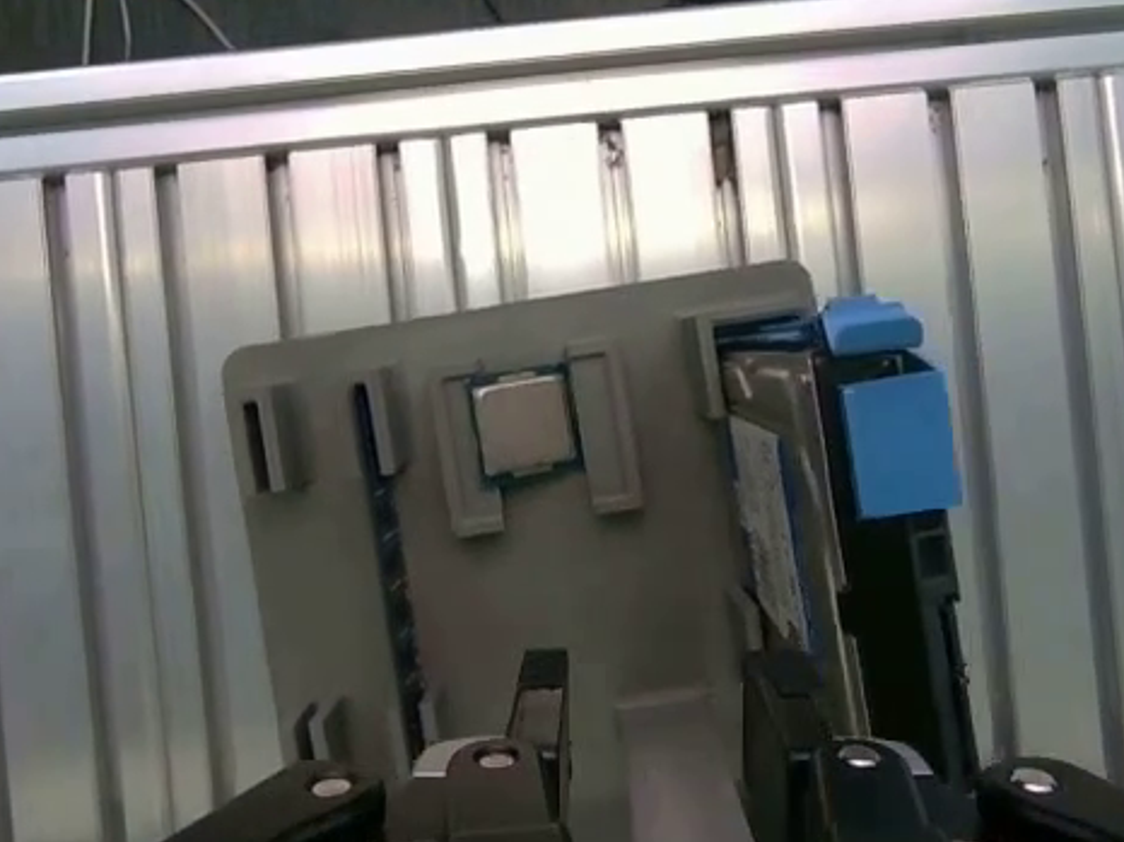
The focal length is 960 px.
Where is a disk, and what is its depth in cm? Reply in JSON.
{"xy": [782, 486], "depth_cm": 22.7}
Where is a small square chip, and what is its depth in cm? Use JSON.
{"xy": [519, 428], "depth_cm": 32.3}
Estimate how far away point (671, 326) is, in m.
0.33
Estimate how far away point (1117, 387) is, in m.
0.35
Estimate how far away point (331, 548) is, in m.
0.33
